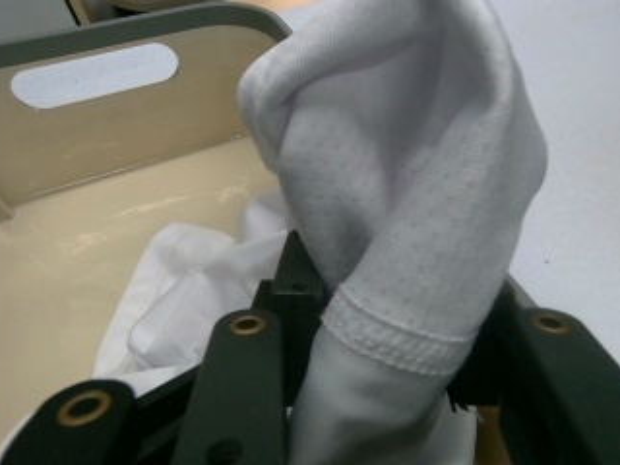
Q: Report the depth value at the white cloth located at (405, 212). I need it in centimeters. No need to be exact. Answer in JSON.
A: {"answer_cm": 7}
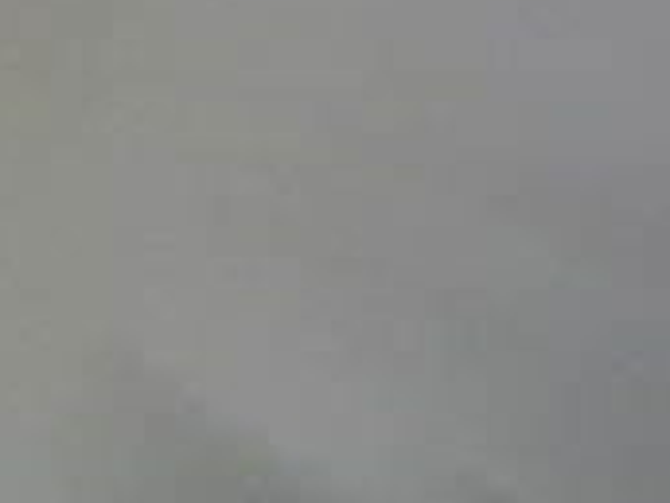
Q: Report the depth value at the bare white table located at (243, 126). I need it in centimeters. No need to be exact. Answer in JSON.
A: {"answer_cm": 18}
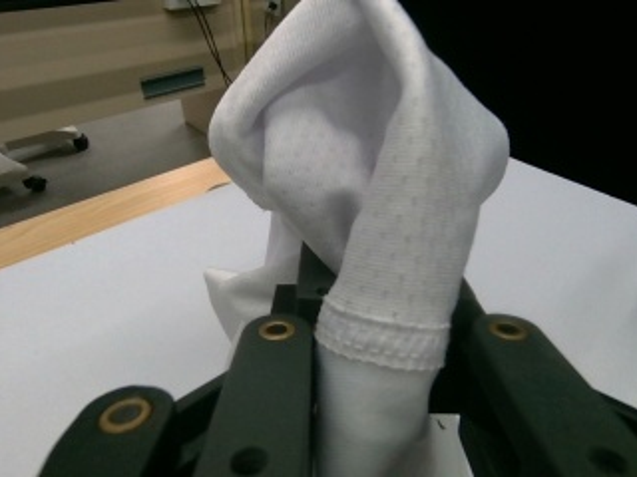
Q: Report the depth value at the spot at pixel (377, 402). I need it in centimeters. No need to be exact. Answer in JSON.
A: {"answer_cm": 7}
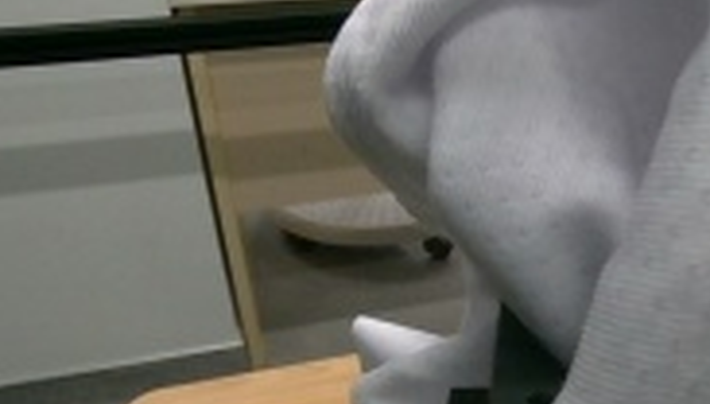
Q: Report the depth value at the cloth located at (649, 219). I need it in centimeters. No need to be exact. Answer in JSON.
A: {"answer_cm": 7}
